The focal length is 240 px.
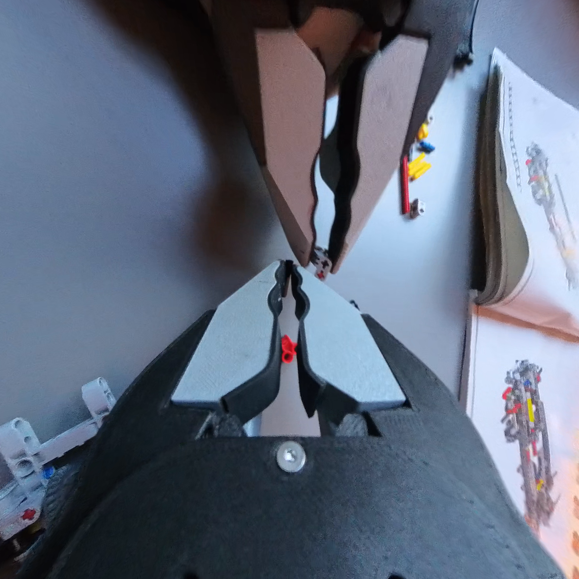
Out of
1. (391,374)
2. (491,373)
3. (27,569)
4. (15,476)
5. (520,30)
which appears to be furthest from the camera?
(520,30)

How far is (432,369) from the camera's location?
0.197m

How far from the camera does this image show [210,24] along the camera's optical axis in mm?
161

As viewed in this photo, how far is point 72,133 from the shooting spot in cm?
13.2

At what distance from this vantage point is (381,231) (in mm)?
192

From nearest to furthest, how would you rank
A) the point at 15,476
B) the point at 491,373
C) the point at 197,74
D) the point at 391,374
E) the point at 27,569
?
1. the point at 27,569
2. the point at 391,374
3. the point at 15,476
4. the point at 197,74
5. the point at 491,373

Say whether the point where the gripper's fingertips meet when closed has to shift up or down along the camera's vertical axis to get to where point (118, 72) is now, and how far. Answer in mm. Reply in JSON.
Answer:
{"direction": "up", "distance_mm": 113}

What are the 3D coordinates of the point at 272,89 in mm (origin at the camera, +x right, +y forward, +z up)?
(-6, 89, 73)

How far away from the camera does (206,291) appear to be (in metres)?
0.148

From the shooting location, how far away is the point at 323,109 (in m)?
0.095

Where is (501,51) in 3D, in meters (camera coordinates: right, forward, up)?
(0.224, 0.256, 0.251)

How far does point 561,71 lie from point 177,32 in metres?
0.427

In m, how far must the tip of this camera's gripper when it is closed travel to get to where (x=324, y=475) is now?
0.117

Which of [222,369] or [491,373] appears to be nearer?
[222,369]

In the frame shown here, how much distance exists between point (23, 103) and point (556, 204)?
0.424 meters

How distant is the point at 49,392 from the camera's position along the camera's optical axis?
121mm

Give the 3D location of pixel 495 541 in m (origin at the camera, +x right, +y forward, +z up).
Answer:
(0.034, 0.040, -0.041)

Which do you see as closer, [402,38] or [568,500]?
[402,38]

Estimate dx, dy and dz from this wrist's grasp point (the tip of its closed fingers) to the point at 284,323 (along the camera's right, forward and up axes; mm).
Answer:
(-3, 9, -36)

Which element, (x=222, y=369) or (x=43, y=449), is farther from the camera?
(x=43, y=449)

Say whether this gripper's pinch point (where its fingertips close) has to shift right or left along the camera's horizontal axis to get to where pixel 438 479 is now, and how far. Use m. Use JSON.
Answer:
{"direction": "right", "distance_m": 0.029}

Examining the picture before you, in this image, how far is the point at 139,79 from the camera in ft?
0.476

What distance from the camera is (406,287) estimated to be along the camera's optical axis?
195 mm

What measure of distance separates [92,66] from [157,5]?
60mm

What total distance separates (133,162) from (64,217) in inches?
1.85

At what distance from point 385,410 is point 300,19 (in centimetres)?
12.6

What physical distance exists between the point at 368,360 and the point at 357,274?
0.375 ft
